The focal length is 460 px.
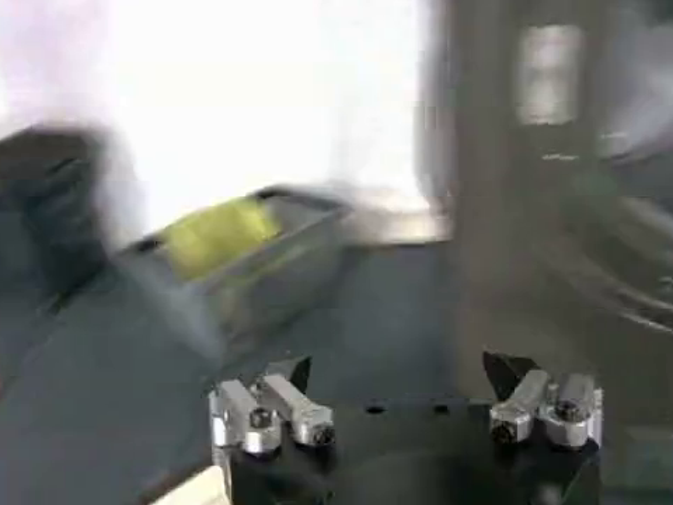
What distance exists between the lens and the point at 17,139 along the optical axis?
1385 millimetres

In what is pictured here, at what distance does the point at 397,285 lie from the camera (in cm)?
126.5

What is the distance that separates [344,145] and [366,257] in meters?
0.37

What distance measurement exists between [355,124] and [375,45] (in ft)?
0.65

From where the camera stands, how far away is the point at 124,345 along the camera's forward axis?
1.23 metres

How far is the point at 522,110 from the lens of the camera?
44.7 cm

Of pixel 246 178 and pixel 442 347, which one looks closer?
pixel 442 347

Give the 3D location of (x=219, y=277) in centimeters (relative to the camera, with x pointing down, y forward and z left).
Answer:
(4.9, 94.9, 23.0)

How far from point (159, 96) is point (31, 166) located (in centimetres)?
36.3

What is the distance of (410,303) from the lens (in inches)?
46.14

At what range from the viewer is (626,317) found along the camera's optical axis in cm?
52.2

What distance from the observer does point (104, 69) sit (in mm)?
1261

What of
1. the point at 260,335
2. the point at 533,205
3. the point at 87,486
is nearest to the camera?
the point at 533,205

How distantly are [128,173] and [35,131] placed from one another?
0.27 m

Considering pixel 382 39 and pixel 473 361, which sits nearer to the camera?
pixel 473 361

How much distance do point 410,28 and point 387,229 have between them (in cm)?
54.0

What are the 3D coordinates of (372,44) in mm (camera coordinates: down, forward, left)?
(-508, 1131, -90)

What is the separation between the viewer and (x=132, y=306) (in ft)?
4.64

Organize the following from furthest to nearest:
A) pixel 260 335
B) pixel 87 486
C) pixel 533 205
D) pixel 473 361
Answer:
pixel 260 335 > pixel 87 486 > pixel 473 361 > pixel 533 205

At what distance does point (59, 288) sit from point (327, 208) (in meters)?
0.76

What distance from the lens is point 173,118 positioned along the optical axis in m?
1.29

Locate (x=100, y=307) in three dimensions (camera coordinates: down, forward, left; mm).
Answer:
(165, 1439, 695)
